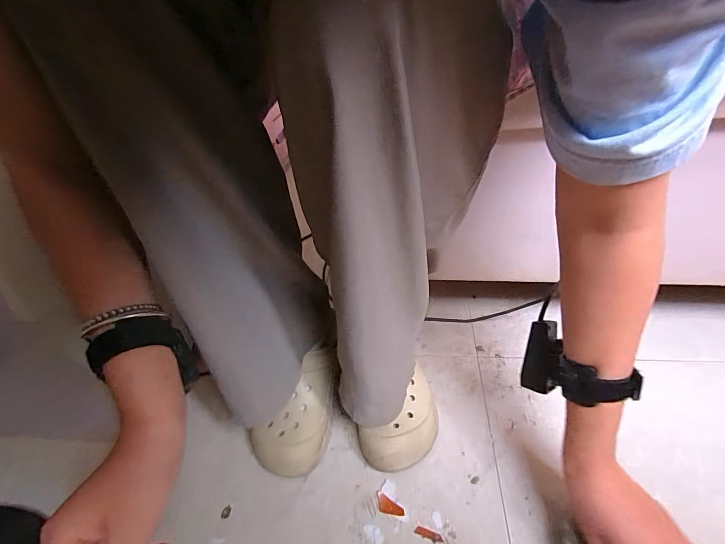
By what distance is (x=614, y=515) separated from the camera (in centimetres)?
29.0

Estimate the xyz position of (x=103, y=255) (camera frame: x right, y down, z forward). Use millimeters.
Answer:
(-202, -13, 277)

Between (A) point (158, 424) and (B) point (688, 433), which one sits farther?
(B) point (688, 433)

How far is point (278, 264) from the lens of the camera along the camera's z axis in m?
0.383

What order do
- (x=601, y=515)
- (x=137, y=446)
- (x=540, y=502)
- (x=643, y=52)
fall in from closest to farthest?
(x=643, y=52) → (x=137, y=446) → (x=601, y=515) → (x=540, y=502)

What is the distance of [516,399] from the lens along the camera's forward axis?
1.578ft

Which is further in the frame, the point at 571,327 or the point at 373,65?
the point at 571,327

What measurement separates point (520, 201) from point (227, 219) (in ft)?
1.175

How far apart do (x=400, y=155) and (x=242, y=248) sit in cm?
20.0

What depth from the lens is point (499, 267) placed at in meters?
0.502

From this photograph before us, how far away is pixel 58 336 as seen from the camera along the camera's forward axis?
0.719m

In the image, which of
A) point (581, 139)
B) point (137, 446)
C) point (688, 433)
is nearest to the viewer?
point (581, 139)

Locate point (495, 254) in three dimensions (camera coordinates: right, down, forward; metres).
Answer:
(0.188, -0.024, 0.501)

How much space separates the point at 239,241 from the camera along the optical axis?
332 mm

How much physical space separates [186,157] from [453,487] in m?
0.430

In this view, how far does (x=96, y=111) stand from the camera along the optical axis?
223 millimetres

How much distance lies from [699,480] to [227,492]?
1.744 ft

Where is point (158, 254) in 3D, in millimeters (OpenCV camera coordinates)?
(-158, -14, 276)

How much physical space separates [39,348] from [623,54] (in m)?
0.933

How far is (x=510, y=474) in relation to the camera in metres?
0.409

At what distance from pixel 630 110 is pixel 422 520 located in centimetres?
41.1

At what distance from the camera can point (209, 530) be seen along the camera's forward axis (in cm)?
39.6

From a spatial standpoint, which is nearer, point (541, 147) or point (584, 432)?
point (584, 432)
